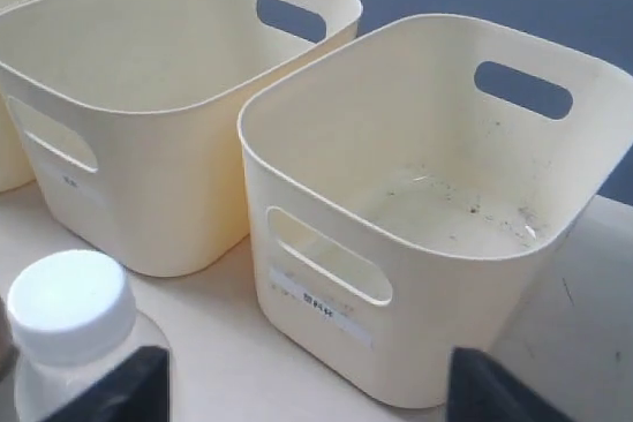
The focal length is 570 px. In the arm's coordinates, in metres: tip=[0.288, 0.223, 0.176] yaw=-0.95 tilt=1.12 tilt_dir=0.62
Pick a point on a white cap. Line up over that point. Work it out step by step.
White cap: pixel (70, 304)
Going straight down, the gripper lands: below the picture
Gap right in the picture ≈ -0.079 m
Gap up in the picture ≈ 0.053 m
Picture right, in the arm's axes = (cos(yaw), sin(yaw)) = (cos(-0.95), sin(-0.95)) = (0.582, -0.813)
Picture up, in the arm's axes = (-sin(yaw), cos(yaw)) = (0.813, 0.582)
Move = gap right × picture right + gap up × picture up = -0.079 × (0.582, -0.813) + 0.053 × (0.813, 0.582) = (-0.003, 0.095) m
Goal = tip + move = (0.288, 0.223) + (-0.003, 0.095) = (0.285, 0.318) m
Distance to move = √((-0.003)² + 0.095²) = 0.095 m
Lined up before the move (within 0.02 m)? 0.095 ≥ 0.02, so no
